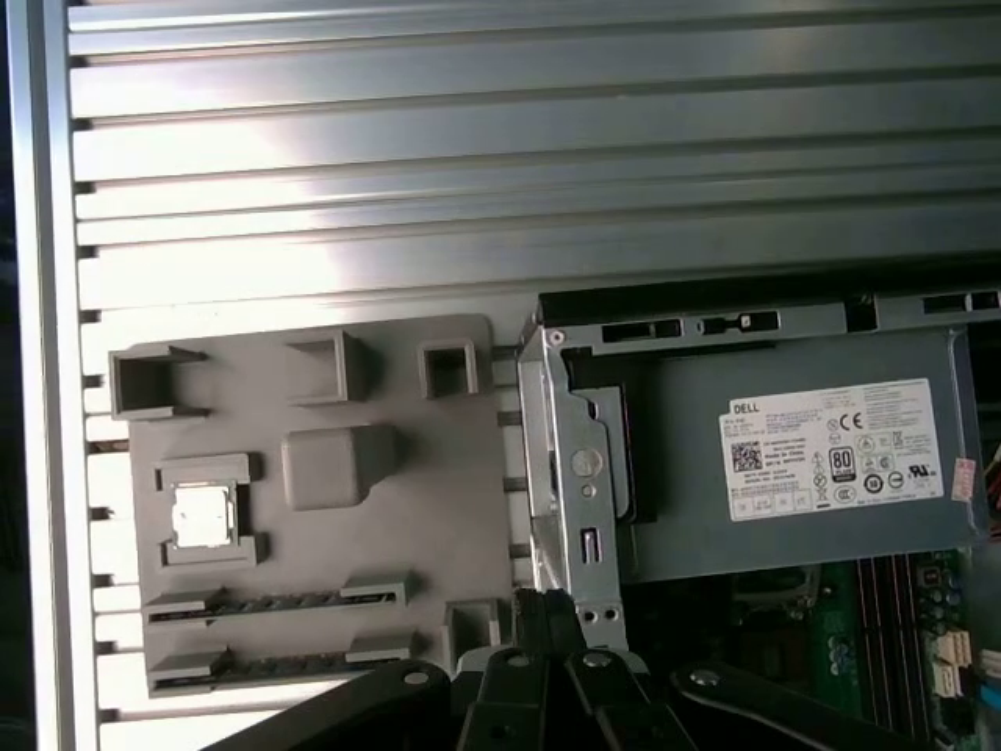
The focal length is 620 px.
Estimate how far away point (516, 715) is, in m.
0.09
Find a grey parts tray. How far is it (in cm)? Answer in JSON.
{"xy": [318, 468], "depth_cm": 22.7}
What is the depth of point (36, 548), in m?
0.37
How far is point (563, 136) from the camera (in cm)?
38.3
